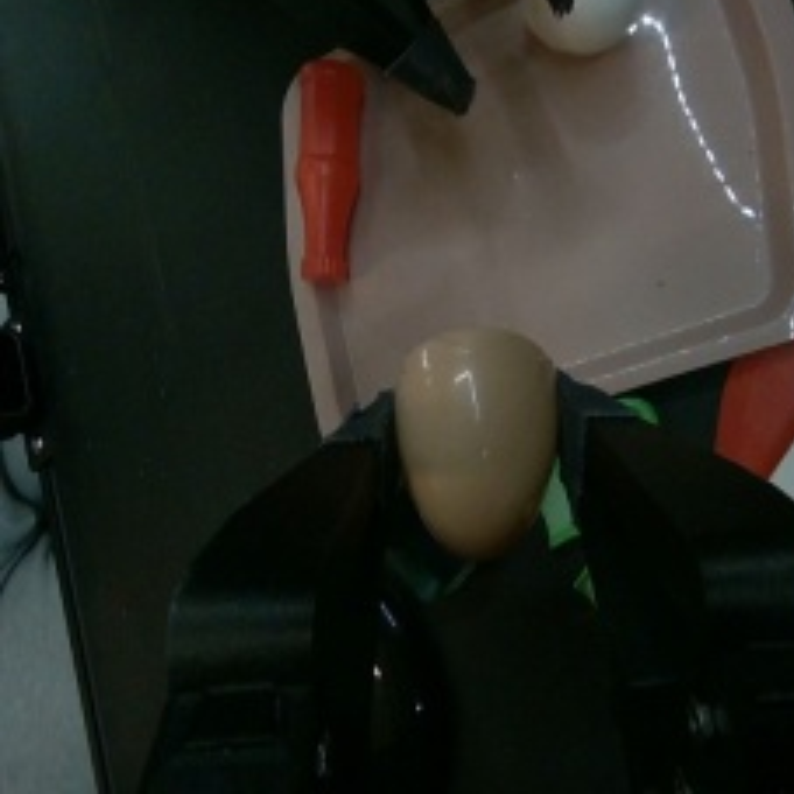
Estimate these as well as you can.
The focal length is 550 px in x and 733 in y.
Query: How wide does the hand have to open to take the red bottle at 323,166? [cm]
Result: Approx. 3.3 centimetres
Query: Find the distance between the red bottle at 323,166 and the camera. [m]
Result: Approx. 0.308 metres
